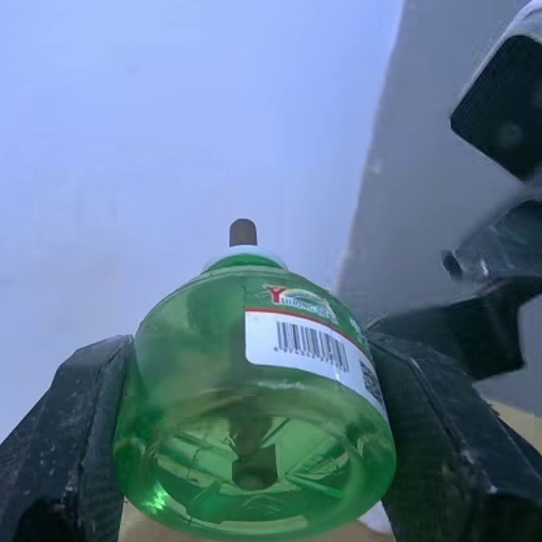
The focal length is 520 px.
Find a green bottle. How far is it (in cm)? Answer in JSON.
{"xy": [257, 399], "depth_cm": 6.8}
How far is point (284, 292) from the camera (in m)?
0.081
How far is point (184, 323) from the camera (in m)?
0.082
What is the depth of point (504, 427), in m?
0.066
